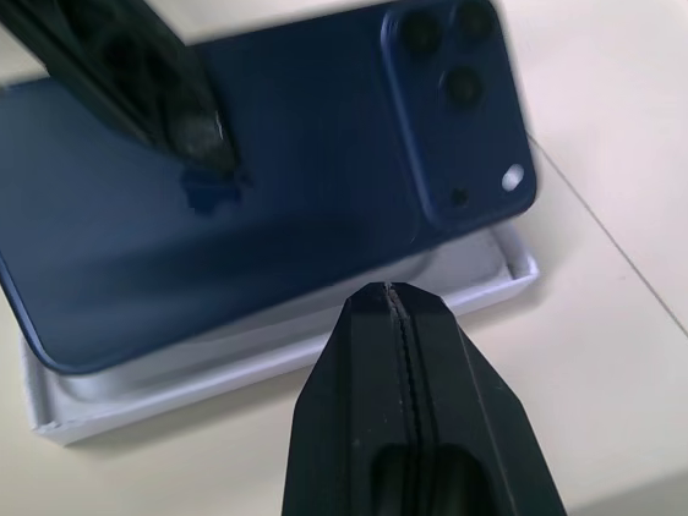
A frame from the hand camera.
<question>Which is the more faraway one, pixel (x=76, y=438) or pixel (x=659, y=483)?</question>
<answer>Pixel (x=659, y=483)</answer>
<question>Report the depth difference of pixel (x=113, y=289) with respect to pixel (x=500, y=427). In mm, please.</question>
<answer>~59 mm</answer>
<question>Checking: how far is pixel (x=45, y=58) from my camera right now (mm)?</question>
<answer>~102 mm</answer>
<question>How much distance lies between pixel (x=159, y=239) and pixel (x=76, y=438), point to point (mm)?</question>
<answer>~77 mm</answer>
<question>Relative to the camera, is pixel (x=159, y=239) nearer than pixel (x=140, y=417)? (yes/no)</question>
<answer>Yes</answer>
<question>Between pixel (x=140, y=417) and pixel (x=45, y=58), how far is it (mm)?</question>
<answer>~109 mm</answer>
